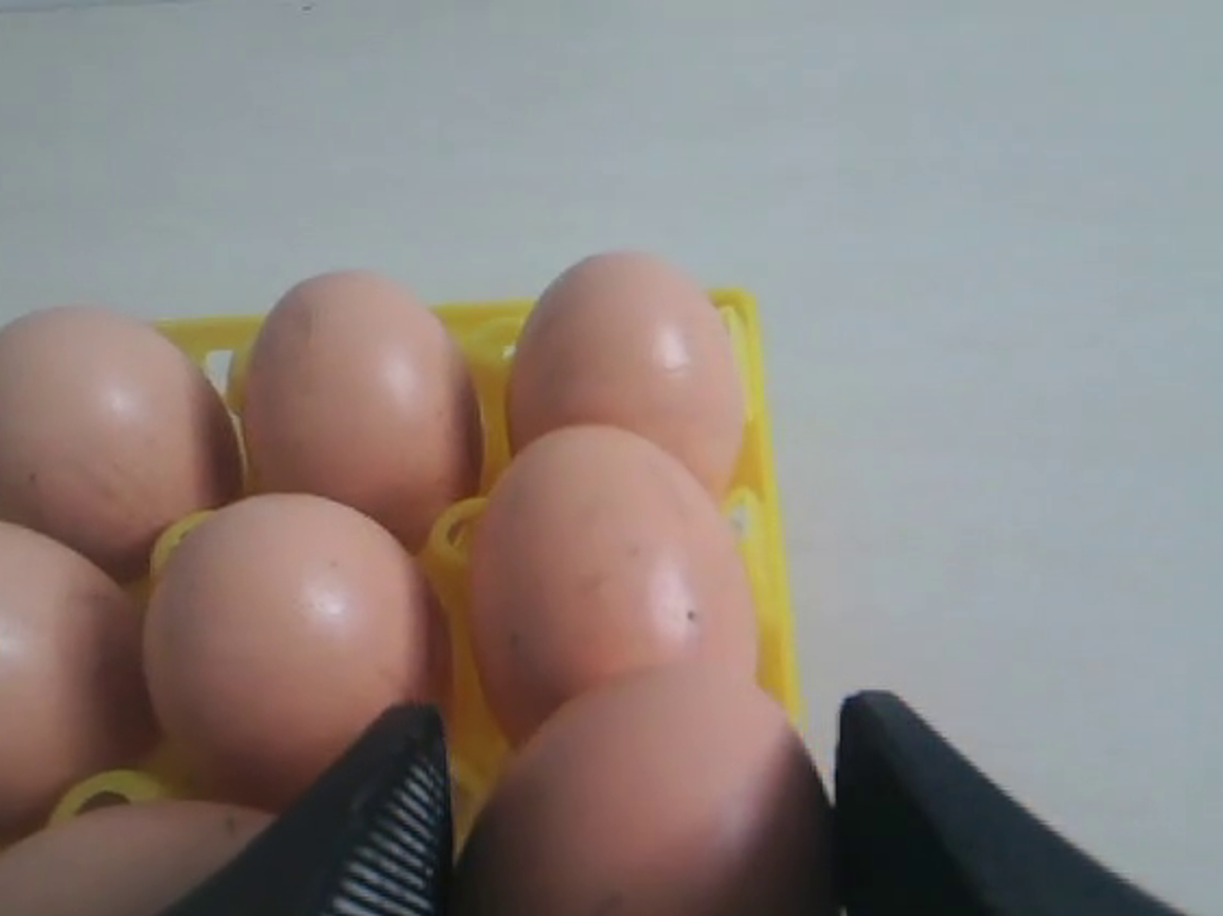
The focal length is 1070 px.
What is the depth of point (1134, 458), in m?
0.24
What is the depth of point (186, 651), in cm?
14.3
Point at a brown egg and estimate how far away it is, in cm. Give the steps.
Pixel: (645, 886)
Endpoints: (462, 853), (832, 853)
Span in pixels = 832 - 462 = 370 px
Actual span: about 3.7 cm
Distance = focal length * actual span / span in pixels = 1070 * 3.7 / 370 = 10.7 cm
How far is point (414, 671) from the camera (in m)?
0.15
